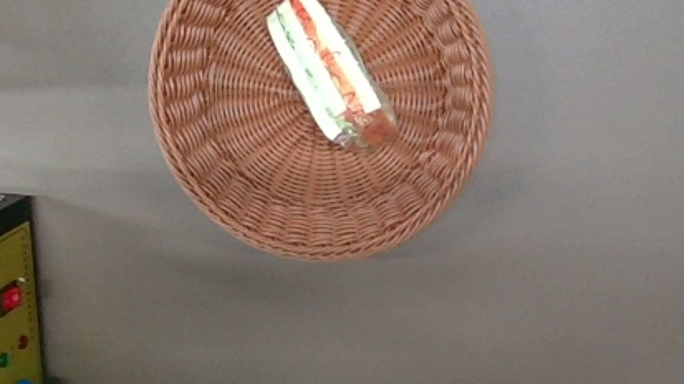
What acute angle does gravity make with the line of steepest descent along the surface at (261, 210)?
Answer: 37 deg
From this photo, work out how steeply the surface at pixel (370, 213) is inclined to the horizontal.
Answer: 47 deg
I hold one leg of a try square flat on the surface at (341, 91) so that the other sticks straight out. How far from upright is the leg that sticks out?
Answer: 41 deg
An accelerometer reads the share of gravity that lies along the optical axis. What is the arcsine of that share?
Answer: 75 deg
